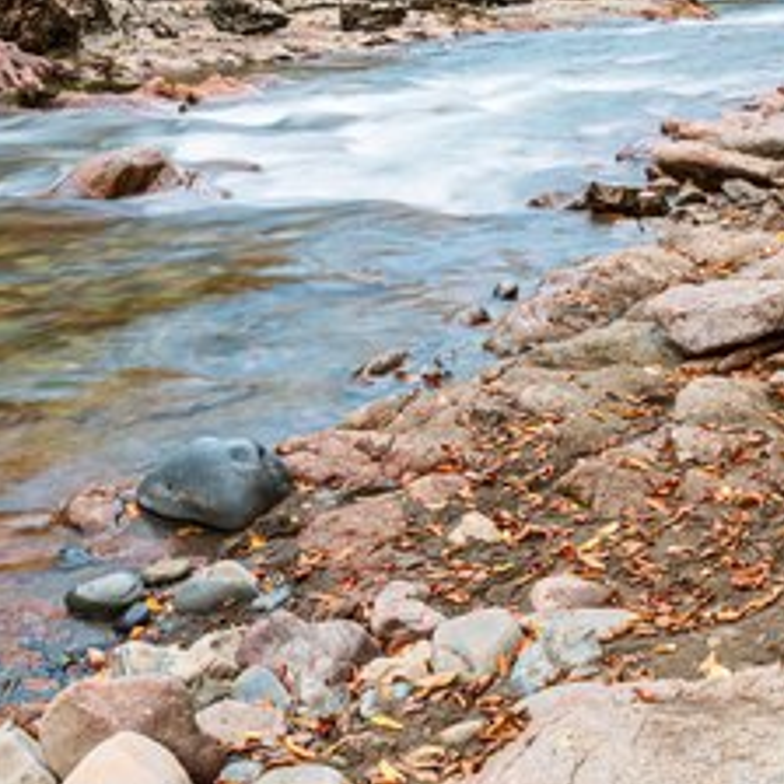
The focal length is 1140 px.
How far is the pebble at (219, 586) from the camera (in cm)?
397.3
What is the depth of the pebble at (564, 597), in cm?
335.7
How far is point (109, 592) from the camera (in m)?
4.01
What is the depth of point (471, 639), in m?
3.16
